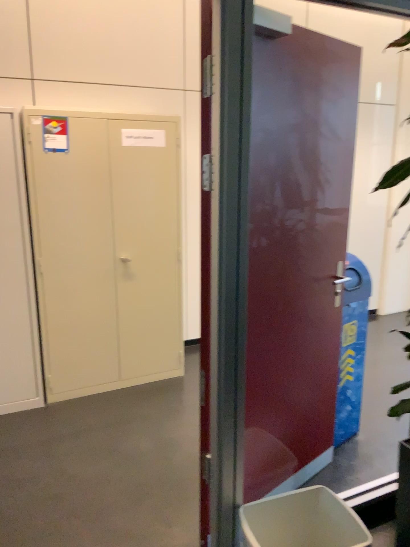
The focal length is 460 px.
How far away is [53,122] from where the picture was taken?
9.06 ft

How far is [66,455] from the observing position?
8.28 feet

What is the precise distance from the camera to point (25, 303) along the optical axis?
287cm

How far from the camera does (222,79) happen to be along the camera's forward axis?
1.41m

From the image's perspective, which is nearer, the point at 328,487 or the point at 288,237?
the point at 288,237

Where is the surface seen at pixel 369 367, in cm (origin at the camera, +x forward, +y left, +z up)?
(371, -134, -81)

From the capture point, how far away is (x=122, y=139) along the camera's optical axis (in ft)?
9.65

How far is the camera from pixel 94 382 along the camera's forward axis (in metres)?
3.21

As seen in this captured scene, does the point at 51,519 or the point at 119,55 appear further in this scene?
the point at 119,55

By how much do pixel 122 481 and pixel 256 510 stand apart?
875mm

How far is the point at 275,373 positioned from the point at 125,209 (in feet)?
5.17

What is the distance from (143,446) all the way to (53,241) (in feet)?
4.48

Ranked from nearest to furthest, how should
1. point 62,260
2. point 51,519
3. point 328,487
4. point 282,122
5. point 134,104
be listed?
point 282,122 < point 51,519 < point 328,487 < point 62,260 < point 134,104

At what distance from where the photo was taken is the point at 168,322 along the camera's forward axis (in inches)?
133

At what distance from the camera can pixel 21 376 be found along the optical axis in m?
2.96

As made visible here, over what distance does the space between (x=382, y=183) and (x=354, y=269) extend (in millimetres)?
1068

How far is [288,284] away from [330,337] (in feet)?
1.57

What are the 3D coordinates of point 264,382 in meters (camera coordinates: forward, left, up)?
(2.01, -0.27, -0.51)

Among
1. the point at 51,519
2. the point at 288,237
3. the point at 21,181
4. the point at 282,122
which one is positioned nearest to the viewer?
the point at 282,122

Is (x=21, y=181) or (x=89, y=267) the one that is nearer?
(x=21, y=181)

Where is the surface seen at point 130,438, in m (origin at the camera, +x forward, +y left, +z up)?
(2.68, 0.43, -1.00)

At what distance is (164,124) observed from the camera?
3057 mm

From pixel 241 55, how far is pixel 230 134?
0.79 ft
